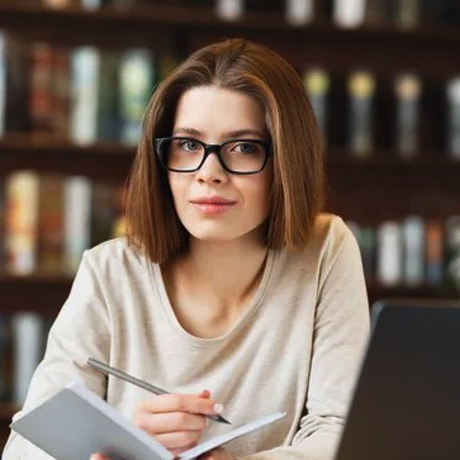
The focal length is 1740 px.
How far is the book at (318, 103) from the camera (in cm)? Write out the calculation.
Opposite edges: (304, 74), (325, 140)
Physical size: about 17.3 cm
Apparent size = sqrt((325 - 304)^2 + (140 - 74)^2) = 69 px
Distance = focal length * physical size / apparent size = 1740 * 17.3 / 69 = 436.3 cm
